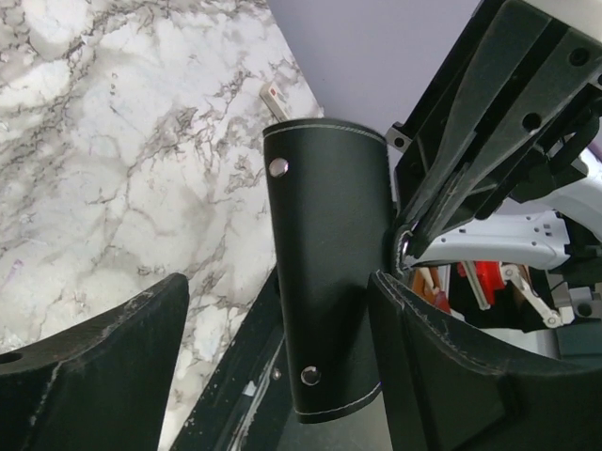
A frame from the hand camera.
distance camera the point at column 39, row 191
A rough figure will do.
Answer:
12 inches
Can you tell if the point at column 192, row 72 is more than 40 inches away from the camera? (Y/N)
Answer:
N
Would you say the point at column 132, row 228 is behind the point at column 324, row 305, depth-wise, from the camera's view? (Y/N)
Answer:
Y
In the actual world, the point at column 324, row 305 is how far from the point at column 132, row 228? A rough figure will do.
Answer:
10 inches
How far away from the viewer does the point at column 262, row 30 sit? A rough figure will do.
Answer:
24 inches
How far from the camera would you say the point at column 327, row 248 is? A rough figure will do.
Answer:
6 inches
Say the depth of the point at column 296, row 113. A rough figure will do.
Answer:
26 inches
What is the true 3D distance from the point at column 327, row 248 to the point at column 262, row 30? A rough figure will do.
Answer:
22 inches
